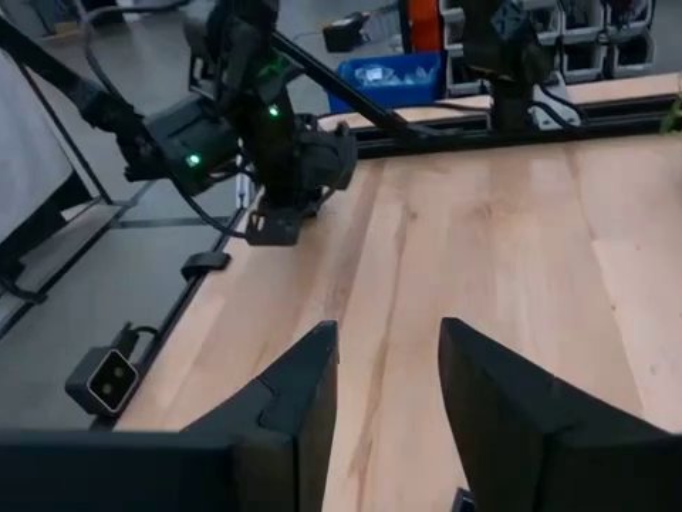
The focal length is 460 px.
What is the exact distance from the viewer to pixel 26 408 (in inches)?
64.48

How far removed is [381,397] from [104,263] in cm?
227.6

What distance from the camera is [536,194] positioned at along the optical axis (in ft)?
1.761

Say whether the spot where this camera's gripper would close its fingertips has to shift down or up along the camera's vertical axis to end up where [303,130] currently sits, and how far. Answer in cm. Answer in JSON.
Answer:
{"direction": "up", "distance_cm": 15.1}

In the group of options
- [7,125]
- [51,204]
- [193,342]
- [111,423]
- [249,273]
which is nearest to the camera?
[111,423]

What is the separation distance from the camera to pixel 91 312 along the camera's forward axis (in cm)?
199.9

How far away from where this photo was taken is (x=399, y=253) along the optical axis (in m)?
0.504

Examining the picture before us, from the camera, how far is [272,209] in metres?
0.487

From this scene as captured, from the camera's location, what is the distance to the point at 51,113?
2.548 meters

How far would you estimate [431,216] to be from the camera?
21.38 inches

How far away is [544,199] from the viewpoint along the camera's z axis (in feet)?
1.717

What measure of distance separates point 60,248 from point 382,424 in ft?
8.734

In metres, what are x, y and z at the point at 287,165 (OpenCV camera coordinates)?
(-0.054, -0.092, 0.471)

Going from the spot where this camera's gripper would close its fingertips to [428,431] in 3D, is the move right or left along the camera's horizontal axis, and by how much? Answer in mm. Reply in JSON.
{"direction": "right", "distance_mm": 54}

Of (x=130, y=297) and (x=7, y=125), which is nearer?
(x=130, y=297)

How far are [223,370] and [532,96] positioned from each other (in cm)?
51.2

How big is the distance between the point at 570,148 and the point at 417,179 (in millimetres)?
202

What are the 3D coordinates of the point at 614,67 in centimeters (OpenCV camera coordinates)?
(121.0, -83.3, 202.5)

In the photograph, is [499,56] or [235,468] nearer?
[235,468]

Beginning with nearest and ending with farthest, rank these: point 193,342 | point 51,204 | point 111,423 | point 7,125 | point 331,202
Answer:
1. point 111,423
2. point 193,342
3. point 331,202
4. point 7,125
5. point 51,204

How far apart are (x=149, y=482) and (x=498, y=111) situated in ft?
2.164

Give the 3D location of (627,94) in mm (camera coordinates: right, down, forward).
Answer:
(418, -235, 668)

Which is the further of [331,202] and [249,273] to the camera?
[331,202]

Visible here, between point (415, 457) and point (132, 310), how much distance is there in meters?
1.875

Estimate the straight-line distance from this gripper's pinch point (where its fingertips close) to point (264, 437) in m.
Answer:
0.057

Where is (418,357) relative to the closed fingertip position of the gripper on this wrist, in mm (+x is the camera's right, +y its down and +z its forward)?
(56, 67, 283)

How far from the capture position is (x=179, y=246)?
2.266 metres
